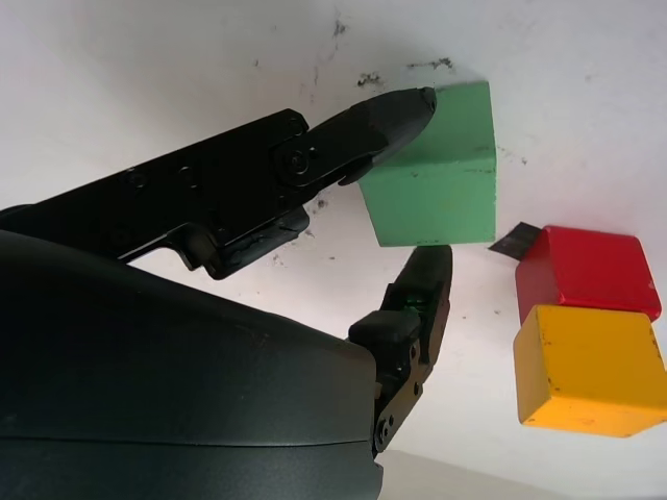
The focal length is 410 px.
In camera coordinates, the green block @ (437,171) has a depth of 14 cm.
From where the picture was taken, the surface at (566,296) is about 19 cm away.
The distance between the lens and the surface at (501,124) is 17 cm.
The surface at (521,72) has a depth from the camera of 16 cm.
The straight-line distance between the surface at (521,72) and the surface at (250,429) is 16 cm.
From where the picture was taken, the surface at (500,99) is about 17 cm away.
